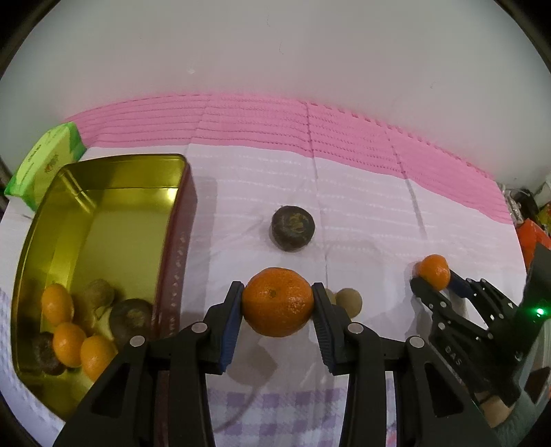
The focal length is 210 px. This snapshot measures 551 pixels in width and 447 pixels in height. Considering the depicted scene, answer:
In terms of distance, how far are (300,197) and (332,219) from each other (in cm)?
4.1

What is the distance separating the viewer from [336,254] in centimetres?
19.0

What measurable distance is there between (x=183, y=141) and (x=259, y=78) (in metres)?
0.167

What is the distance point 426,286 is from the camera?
0.165 m

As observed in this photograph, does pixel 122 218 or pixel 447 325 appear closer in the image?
pixel 447 325

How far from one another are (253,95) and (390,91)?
0.240m

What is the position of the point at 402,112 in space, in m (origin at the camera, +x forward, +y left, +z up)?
(0.301, -0.238, 0.227)

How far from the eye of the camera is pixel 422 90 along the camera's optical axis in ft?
0.815

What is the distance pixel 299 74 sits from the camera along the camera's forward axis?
0.266m

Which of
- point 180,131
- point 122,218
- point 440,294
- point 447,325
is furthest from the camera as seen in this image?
point 180,131

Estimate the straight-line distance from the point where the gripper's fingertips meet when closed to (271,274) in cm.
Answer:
2.5

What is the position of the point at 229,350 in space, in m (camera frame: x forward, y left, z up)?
(0.074, 0.019, -0.047)

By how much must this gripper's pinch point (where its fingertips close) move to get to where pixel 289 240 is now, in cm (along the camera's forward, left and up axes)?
(4.0, -1.1, 2.9)

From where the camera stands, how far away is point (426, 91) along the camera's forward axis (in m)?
0.248

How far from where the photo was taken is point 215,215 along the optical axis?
190 mm

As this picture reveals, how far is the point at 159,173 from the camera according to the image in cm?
17.2

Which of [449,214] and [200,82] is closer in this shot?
[449,214]

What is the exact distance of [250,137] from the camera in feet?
0.813

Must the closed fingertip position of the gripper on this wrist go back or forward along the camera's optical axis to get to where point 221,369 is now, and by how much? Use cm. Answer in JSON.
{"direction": "back", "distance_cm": 6.7}

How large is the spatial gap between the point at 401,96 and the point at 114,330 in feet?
1.606

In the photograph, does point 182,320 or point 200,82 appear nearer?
point 182,320

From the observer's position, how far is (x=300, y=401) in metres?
0.123

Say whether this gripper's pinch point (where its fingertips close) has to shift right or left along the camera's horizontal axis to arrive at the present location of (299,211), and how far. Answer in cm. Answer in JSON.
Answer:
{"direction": "right", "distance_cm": 2.0}

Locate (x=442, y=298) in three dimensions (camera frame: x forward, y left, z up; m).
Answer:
(0.145, -0.153, -0.061)

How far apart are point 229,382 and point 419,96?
1.603ft

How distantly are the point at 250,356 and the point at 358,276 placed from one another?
11.7 cm

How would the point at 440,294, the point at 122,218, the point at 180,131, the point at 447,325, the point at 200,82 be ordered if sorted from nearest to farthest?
the point at 447,325
the point at 440,294
the point at 122,218
the point at 180,131
the point at 200,82
